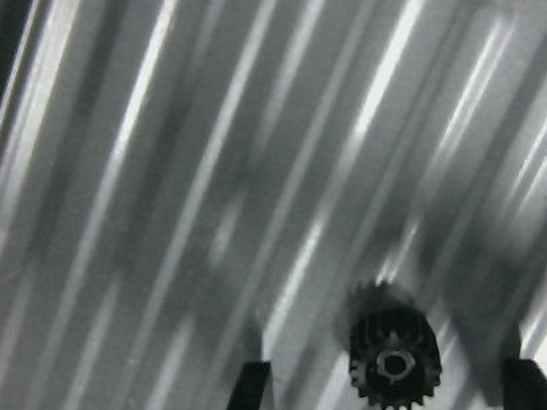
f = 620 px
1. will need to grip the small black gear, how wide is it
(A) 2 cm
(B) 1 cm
A
